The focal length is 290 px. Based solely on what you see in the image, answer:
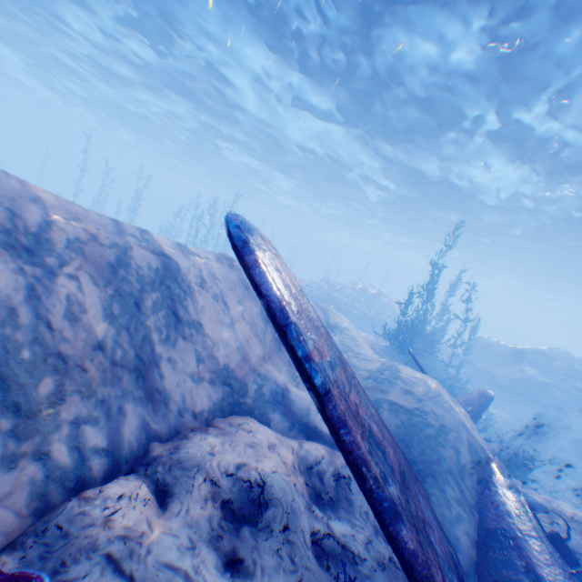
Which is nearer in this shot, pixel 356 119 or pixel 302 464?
pixel 302 464

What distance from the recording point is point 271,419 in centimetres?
497

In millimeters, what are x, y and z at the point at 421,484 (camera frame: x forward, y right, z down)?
(4973, 2230, 3302)

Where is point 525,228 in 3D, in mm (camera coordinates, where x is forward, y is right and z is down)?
(22719, 18281, -4863)

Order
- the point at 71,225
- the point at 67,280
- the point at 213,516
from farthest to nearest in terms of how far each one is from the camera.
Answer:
1. the point at 71,225
2. the point at 67,280
3. the point at 213,516

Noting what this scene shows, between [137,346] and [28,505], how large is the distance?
1.81 m

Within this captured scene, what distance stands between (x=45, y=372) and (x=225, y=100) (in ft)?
73.3

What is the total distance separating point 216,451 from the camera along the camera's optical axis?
11.9ft

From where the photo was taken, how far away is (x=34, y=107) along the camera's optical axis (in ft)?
154

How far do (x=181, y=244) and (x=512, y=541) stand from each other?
24.9 feet

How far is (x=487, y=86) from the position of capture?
11242 millimetres

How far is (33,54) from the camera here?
24938mm

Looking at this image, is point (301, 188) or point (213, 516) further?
point (301, 188)

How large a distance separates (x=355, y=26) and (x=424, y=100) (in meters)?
4.53

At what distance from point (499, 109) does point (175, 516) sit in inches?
656

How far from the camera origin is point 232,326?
5.71 metres

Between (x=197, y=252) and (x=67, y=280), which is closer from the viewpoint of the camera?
(x=67, y=280)

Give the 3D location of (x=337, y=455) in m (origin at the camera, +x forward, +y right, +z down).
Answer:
(4.54, 0.73, 2.56)

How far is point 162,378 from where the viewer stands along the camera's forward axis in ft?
13.5

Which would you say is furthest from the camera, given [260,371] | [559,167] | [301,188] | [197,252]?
[301,188]

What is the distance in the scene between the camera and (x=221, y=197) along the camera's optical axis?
225 ft

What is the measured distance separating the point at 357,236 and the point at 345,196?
2175 cm

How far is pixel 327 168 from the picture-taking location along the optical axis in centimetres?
2569
